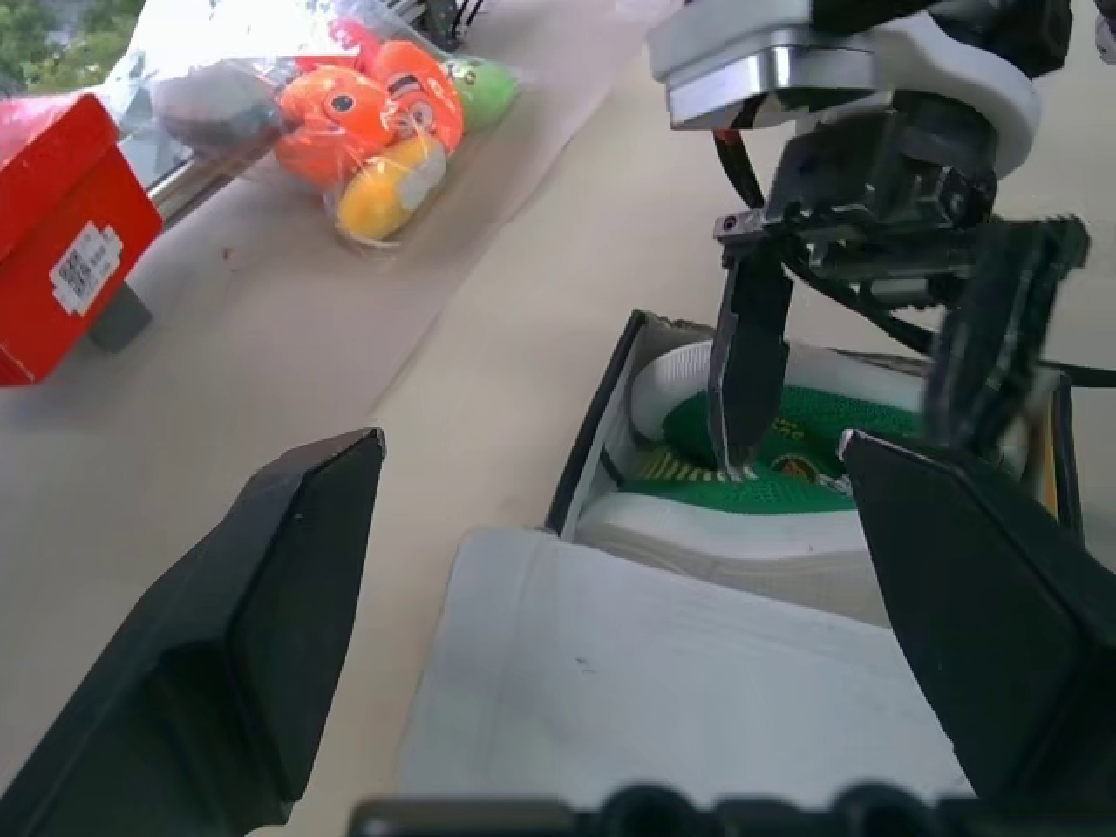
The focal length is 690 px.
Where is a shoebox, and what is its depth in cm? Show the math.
Location: (79, 218)
Edges: (81, 96), (81, 335)
Span in pixels = 335 - 96 = 239 px
Real span ≈ 12.5 cm
Distance from the camera = focal length × real span / span in pixels = 690 × 12.5 / 239 = 36.1 cm
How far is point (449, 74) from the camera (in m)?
0.50
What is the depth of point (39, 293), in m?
0.34
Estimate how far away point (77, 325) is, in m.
0.37
